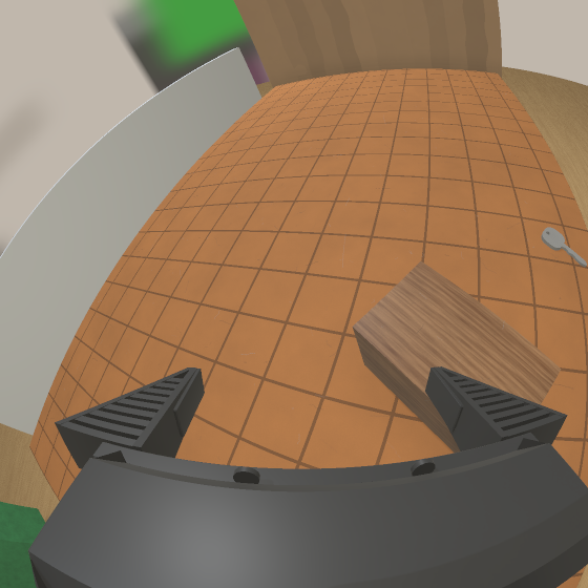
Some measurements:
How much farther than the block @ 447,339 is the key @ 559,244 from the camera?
approximately 2.0 inches
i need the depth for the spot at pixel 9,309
approximately 10.7 inches
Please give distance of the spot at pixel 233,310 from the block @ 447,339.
approximately 7.2 inches
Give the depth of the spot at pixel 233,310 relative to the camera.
approximately 9.9 inches
